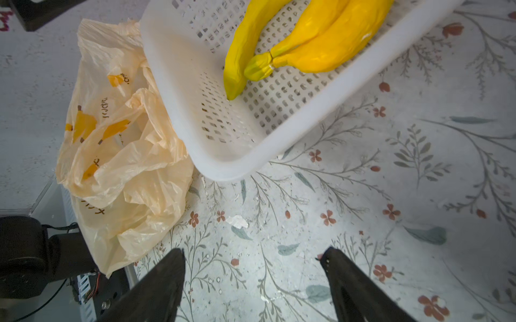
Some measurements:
- For the quickest grab of the yellowish plastic bag @ (124, 169), should the gripper parked at the left or right edge of the picture be used?
- Left
- With respect to the banana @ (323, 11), does a rightward slide of the gripper in the camera image move it away from it or toward it?
- Toward it
